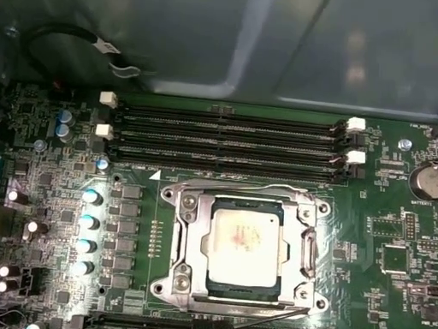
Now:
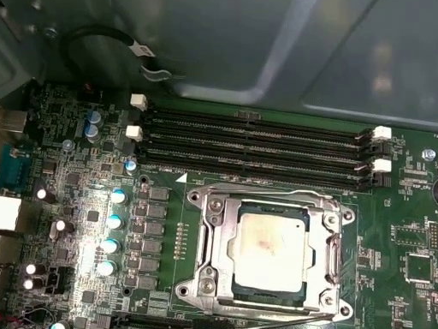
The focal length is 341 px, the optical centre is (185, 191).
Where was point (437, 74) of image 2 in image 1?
[406, 64]
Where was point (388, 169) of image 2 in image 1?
[362, 160]
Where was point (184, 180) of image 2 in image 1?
[157, 177]
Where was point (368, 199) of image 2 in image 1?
[344, 191]
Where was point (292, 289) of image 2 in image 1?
[267, 283]
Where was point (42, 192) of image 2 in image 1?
[13, 193]
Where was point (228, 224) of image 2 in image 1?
[202, 220]
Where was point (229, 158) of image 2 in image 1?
[203, 154]
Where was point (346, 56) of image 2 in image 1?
[311, 47]
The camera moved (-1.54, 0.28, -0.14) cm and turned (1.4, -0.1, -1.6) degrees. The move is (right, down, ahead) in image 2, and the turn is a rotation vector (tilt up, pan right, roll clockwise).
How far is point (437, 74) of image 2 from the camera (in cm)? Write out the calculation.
Match in image 1: (406, 64)
Lens distortion: too large to triangulate
Depth by eye ≈ 16.6 cm
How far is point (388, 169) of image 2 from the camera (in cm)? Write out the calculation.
Match in image 1: (362, 160)
Lens distortion: small
Without the rotation = (362, 160) rotated by (-1.4, 0.1, 1.6) degrees = (363, 173)
Disparity in x = 363 − 388 = -25 px
Pixels from centre = 363 − 185 = 178 px
Depth = (focal length × move right − pixels from centre × move ahead) / disparity = (341 × (-1.54) − 178 × (-0.14)) / (-25) = (-525.14 − (-24.92)) / (-25) = -500.22 / (-25) = 20.0 cm
